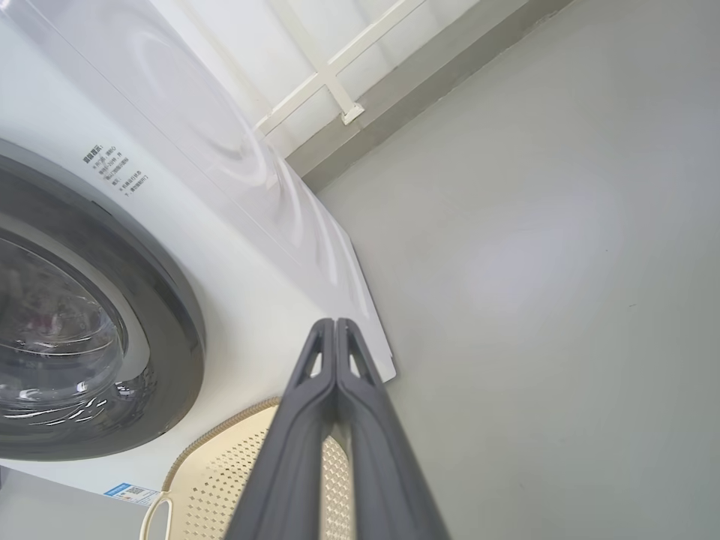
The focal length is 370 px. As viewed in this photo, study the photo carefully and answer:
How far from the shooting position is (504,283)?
22.04 inches

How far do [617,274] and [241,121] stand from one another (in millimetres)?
571

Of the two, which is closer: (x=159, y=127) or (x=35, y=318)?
(x=159, y=127)

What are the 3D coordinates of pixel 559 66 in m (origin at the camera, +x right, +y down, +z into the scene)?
(0.420, -0.432, 0.805)

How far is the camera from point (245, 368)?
469mm

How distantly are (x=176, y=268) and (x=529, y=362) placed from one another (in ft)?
1.387

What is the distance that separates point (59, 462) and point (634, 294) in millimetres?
793

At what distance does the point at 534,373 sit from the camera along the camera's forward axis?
45.8 centimetres

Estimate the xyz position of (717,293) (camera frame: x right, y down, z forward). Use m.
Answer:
(0.371, 0.024, 0.404)

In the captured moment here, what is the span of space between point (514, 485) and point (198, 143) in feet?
1.626

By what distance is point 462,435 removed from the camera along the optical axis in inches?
18.09

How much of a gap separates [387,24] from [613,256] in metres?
0.820

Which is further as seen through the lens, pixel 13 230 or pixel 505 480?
pixel 505 480

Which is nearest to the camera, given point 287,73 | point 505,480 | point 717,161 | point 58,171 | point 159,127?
point 58,171

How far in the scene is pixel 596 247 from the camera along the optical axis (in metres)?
0.516

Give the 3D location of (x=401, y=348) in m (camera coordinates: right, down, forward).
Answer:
(0.064, 0.126, 0.592)

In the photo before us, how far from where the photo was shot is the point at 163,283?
323 mm

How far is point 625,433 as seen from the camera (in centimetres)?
37.5

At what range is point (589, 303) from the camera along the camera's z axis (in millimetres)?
475

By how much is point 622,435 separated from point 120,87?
57.2 cm

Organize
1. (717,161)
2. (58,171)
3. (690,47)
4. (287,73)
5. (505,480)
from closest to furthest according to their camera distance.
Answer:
(58,171) < (505,480) < (717,161) < (690,47) < (287,73)

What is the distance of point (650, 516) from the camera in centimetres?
32.5

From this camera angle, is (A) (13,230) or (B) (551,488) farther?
(B) (551,488)
